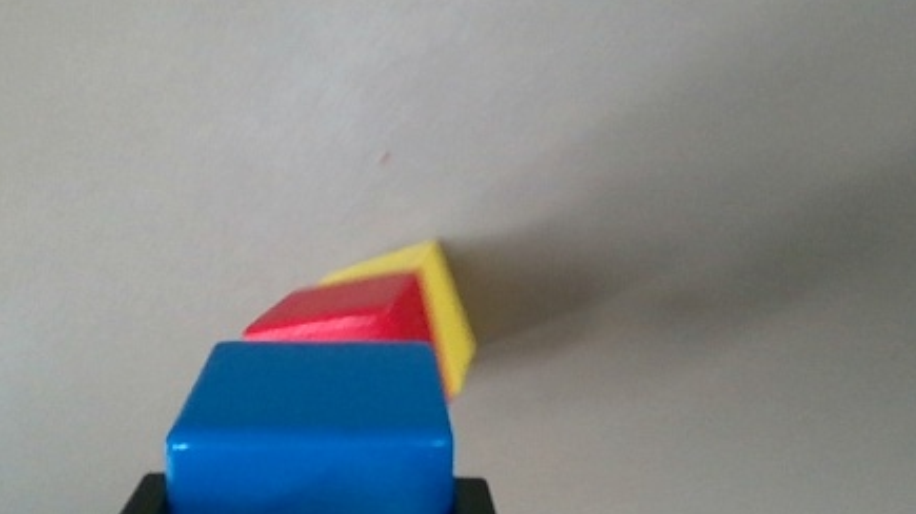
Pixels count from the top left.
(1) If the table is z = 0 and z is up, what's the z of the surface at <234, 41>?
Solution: Its height is 0.0cm.
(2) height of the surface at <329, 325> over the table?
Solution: Its height is 9.9cm.
